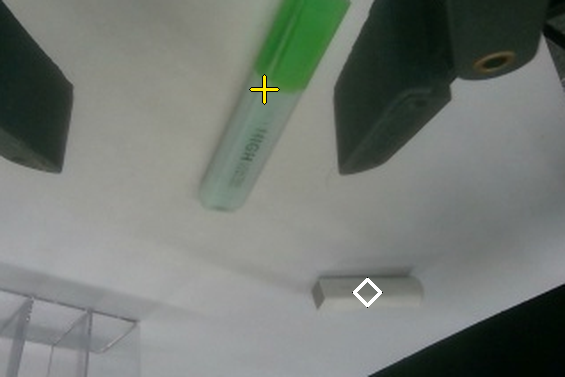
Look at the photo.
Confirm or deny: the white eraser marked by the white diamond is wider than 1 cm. yes
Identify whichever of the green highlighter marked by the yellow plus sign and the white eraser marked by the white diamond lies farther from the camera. white eraser
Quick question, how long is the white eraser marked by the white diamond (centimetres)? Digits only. 9.2
